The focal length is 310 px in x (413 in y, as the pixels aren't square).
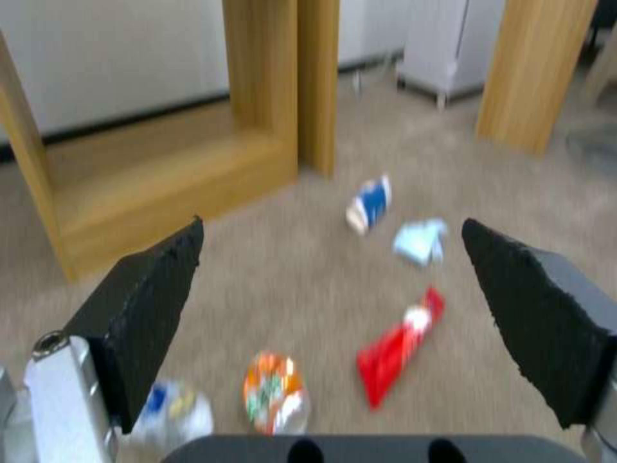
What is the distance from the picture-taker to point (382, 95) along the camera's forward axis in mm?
1460

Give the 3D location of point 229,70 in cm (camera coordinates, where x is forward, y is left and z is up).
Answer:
(103.3, 26.4, 40.6)

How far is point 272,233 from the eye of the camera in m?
0.740

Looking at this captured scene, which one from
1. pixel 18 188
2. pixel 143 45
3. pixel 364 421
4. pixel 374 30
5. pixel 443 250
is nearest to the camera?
pixel 364 421

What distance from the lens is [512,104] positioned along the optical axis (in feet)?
3.421

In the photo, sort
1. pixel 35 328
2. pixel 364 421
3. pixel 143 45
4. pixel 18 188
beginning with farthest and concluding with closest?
pixel 143 45 → pixel 18 188 → pixel 35 328 → pixel 364 421

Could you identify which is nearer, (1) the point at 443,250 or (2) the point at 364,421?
(2) the point at 364,421

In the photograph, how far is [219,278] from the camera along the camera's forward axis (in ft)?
2.100

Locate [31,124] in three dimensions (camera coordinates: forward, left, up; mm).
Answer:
(721, 651, 190)

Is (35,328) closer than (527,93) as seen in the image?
Yes

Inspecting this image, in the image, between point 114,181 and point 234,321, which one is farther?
point 114,181

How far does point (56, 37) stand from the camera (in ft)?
3.097

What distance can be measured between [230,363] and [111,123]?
0.955 m

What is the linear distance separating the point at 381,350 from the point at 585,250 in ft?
1.950

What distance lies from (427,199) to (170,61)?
99.0cm

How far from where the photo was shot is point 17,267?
2.160 feet

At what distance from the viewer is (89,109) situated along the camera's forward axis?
3.464 feet

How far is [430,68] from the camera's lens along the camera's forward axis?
4.428 ft

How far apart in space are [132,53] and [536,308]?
1.294 m

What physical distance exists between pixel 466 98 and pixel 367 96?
1.569 ft

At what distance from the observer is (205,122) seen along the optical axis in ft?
3.163

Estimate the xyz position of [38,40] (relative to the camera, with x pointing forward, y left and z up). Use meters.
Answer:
(0.923, 0.814, 0.432)

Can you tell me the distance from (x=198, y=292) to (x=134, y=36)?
839 mm
